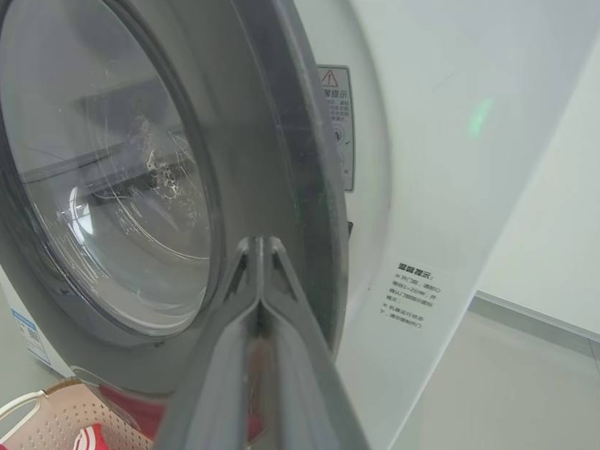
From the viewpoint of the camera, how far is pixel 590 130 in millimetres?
625

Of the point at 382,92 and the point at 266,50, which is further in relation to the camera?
the point at 382,92

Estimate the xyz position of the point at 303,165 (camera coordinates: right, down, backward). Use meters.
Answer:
(0.001, -0.022, -0.130)

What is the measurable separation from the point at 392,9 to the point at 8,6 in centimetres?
24.8

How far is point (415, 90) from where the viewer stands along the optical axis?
0.560 feet

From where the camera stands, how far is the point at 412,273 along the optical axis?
21.1 centimetres

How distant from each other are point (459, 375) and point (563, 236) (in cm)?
32.4

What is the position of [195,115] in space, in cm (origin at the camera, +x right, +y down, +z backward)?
(-4.4, -4.6, -14.5)

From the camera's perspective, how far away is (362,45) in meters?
0.18

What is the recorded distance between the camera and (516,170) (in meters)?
0.17

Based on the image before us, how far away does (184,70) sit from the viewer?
0.14m

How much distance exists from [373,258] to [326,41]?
0.13 m

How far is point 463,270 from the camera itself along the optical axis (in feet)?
0.65

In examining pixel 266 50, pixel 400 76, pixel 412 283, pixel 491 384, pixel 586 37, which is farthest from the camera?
pixel 491 384

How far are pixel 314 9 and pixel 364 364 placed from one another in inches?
8.68

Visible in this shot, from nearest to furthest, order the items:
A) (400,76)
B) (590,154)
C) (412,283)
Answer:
(400,76)
(412,283)
(590,154)

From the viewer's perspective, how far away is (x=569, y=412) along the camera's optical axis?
2.410 feet

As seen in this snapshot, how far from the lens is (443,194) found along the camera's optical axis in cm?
18.6

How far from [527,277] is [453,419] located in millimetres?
319

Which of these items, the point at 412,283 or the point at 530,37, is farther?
the point at 412,283

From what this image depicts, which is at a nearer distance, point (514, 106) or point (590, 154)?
point (514, 106)

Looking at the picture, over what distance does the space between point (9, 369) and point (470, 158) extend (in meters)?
0.73

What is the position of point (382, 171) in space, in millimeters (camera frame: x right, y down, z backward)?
(44, -29, -205)
